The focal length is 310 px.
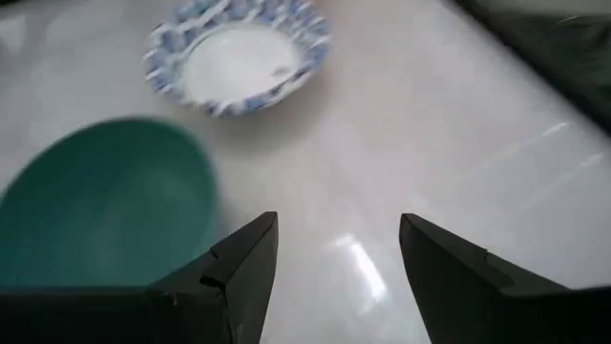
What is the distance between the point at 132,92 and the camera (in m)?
0.35

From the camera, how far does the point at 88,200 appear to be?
254 millimetres

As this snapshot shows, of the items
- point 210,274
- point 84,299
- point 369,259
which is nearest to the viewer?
point 84,299

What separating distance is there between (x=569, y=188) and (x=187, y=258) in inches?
12.24

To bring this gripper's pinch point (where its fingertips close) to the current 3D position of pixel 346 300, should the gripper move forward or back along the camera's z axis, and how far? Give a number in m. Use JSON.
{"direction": "forward", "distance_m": 0.105}

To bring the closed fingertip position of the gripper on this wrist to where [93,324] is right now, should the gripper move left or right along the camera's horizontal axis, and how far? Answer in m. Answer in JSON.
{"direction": "left", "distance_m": 0.035}

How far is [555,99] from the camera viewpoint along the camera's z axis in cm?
31.1

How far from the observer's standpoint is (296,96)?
0.34m

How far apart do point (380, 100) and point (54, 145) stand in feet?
0.94

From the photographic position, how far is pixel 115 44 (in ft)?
1.29

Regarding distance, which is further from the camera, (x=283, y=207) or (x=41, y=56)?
(x=41, y=56)

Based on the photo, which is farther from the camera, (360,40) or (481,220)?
(360,40)

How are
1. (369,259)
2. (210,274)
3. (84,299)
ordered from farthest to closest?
(369,259) > (210,274) > (84,299)

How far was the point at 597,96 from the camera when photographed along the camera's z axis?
0.986ft

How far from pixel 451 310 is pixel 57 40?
1.731ft

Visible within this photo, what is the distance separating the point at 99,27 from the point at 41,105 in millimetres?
136

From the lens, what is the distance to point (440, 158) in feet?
0.92

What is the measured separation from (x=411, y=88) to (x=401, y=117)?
4.6cm

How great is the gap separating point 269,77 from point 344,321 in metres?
0.26

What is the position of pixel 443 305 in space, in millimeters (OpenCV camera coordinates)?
(33, 33, 77)

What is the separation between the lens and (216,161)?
0.963 ft

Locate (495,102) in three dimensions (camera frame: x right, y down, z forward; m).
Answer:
(0.192, -0.072, 0.316)

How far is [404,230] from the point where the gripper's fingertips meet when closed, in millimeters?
22

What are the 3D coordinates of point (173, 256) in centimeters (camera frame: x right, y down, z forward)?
(-10.2, 6.3, 23.3)

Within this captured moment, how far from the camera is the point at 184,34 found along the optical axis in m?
0.35

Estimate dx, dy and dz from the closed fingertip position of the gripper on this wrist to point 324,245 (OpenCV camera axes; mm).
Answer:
(1, 37, 130)

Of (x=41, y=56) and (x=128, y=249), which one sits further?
(x=41, y=56)
